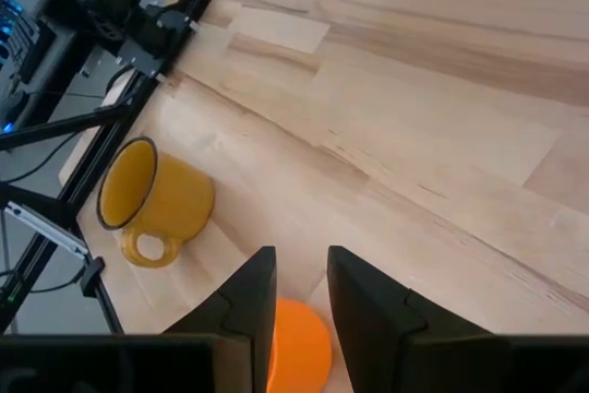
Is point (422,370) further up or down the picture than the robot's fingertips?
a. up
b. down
b.
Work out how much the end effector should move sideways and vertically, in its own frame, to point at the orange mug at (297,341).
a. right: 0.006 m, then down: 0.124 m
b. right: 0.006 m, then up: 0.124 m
a.
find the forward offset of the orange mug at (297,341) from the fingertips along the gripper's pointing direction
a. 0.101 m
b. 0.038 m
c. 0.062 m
a.
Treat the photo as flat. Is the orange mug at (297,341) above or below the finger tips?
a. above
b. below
b.
